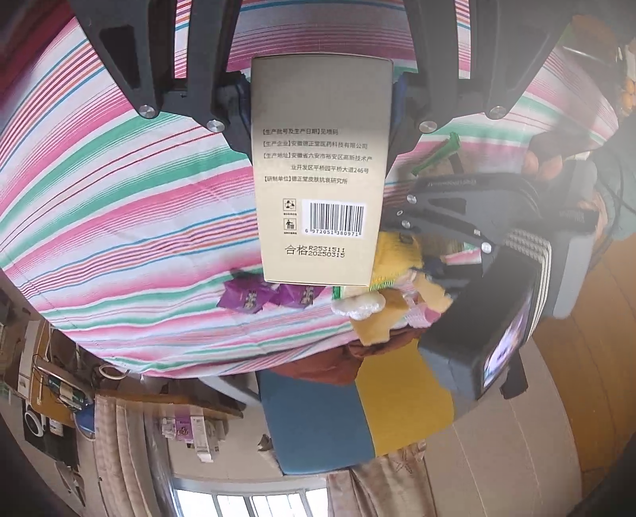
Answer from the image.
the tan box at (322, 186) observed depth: 0.092 m
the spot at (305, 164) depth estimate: 0.089 m
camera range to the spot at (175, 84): 0.061 m
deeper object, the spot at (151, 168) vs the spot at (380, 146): the spot at (151, 168)
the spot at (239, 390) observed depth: 0.608 m
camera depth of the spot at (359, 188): 0.093 m
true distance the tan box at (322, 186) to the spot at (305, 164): 0.011 m
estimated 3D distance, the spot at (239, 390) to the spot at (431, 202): 0.744 m
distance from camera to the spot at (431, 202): 0.144 m
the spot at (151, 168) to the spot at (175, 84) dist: 0.107 m
